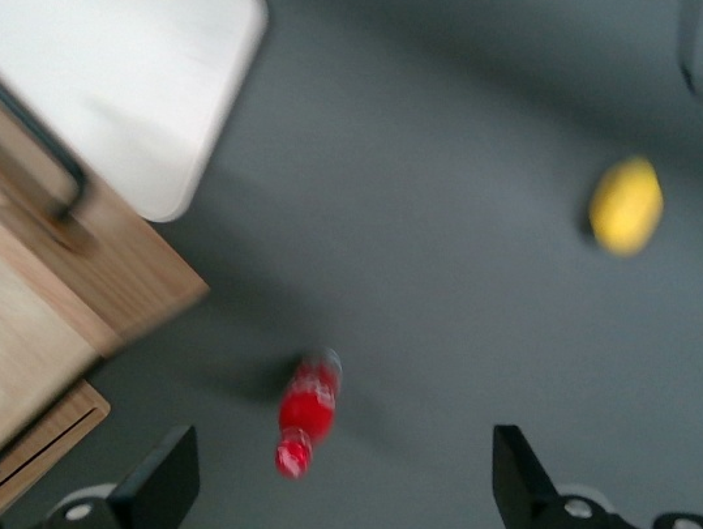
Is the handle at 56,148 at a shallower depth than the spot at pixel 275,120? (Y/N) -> Y.
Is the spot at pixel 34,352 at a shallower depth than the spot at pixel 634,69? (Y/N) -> Y.
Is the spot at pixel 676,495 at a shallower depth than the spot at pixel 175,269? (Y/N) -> N.
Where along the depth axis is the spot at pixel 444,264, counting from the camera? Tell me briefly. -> About 56.4 cm from the camera.
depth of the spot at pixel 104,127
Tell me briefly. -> Estimated at 55.5 cm.
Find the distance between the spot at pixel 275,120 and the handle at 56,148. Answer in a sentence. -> I get 28.9 cm.
